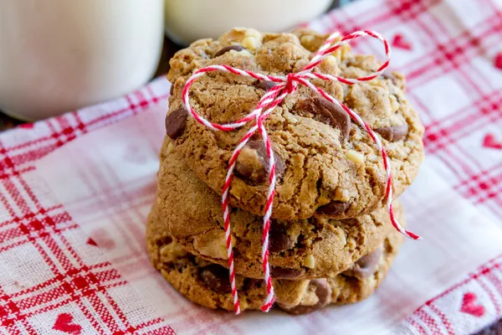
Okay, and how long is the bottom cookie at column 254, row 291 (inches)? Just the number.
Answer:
3.1
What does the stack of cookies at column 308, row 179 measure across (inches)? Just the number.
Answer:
3.3
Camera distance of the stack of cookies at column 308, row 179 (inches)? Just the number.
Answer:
12.6
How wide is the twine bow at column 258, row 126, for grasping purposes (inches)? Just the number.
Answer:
2.8
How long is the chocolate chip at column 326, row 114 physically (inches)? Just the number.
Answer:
0.7
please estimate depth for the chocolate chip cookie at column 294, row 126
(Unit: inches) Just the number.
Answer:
12.9
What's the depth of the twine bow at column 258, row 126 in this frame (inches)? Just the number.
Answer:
12.5
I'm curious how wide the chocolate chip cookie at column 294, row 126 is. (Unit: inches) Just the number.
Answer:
3.3
